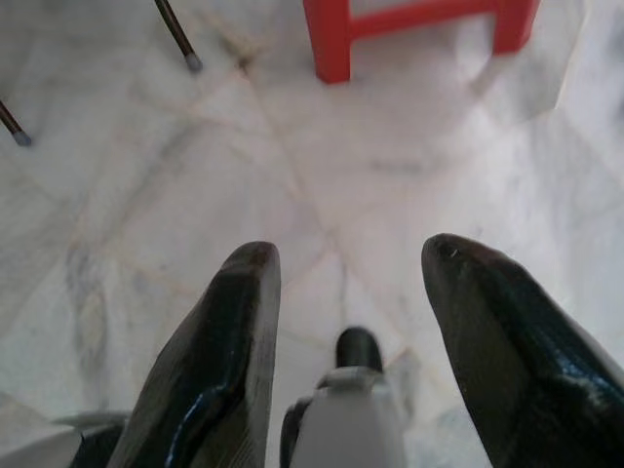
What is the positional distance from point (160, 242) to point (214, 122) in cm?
24.9

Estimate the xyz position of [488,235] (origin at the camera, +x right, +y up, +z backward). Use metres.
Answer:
(0.275, -0.003, -0.611)

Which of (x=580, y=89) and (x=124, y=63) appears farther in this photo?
(x=124, y=63)

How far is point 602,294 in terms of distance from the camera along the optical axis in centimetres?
57.2

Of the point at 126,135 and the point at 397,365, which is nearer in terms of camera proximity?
the point at 397,365

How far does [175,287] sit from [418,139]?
0.489 metres

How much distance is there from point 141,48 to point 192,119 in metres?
0.210

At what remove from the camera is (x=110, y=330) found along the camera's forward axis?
0.719 meters

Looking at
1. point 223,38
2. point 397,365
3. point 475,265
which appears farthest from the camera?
point 223,38

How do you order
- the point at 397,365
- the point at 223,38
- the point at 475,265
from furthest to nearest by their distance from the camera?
1. the point at 223,38
2. the point at 397,365
3. the point at 475,265

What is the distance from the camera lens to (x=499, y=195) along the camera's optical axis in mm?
618

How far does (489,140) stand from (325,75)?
0.294 m

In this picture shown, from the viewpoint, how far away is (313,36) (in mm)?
596

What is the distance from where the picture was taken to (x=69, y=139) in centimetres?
83.1

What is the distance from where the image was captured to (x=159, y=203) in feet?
2.460

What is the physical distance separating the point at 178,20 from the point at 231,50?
0.144m

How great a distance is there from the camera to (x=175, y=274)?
2.312 feet

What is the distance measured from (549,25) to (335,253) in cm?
51.8

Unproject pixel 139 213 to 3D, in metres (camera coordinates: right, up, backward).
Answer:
(-0.328, 0.039, -0.756)

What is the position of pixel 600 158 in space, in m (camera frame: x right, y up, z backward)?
(0.442, 0.115, -0.600)

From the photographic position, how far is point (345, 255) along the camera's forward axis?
63.7cm

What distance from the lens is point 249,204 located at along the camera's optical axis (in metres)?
0.696
